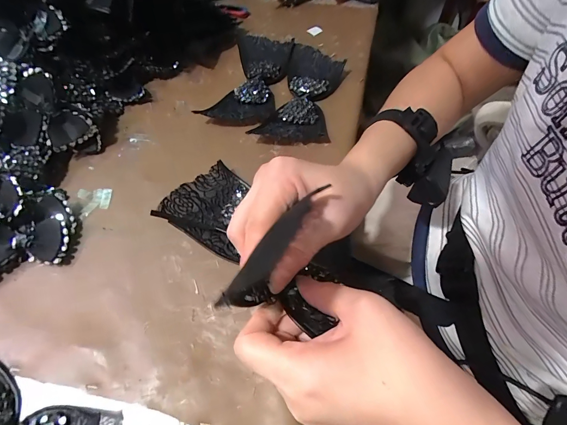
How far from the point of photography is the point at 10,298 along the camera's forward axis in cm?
32.3

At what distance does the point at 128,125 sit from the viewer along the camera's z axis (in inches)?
17.67

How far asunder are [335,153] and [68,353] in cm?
36.7

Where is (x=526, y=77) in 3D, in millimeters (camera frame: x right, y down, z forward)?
(216, -120, 275)

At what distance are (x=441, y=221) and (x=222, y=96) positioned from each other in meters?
0.364

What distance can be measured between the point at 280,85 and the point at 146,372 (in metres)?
0.419

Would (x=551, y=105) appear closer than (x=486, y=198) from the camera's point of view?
Yes

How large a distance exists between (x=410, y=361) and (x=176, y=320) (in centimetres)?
23.1

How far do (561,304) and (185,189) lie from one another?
34.8 centimetres

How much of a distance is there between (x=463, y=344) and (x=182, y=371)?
0.290m

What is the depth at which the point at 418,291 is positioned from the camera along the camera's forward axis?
374 millimetres

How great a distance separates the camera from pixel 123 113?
0.461m

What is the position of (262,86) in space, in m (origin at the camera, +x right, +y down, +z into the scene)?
(-0.031, -0.188, 0.462)

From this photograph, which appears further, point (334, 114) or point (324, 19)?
point (324, 19)

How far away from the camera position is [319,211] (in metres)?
0.200

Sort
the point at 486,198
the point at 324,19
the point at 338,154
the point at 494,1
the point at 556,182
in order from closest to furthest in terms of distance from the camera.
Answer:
1. the point at 556,182
2. the point at 494,1
3. the point at 486,198
4. the point at 338,154
5. the point at 324,19

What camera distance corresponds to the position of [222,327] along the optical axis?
0.303 metres

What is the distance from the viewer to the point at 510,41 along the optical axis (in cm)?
27.0

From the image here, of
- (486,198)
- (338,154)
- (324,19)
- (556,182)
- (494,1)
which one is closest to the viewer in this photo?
(556,182)

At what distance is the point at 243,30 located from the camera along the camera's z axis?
56.3 centimetres

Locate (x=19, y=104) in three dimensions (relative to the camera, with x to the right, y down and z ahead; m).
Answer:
(-0.317, -0.130, 0.374)

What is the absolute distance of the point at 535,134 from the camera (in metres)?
0.243

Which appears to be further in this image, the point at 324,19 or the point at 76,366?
the point at 324,19
